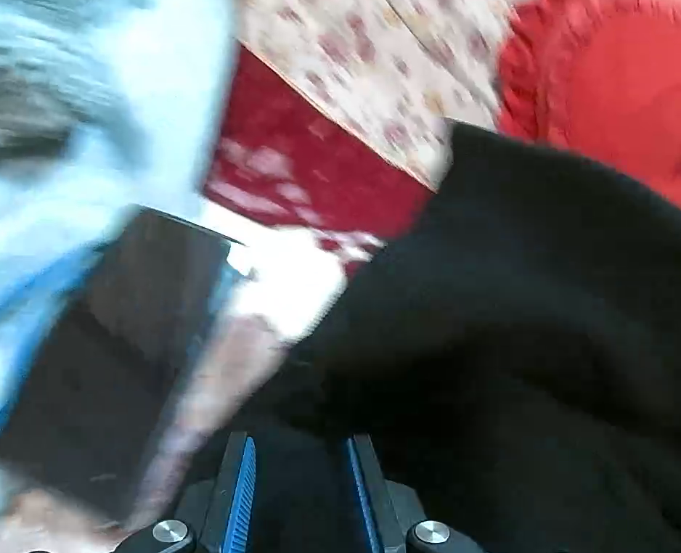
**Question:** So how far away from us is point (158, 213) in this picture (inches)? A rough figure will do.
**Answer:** 9 in.

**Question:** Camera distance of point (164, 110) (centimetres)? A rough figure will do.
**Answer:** 24 cm.

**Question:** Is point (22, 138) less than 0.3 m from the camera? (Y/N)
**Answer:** Y.

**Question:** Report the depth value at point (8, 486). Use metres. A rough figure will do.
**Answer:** 0.13 m.

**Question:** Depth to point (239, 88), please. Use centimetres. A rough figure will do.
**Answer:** 32 cm.

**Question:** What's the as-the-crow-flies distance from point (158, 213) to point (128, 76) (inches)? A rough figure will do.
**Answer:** 4 in.

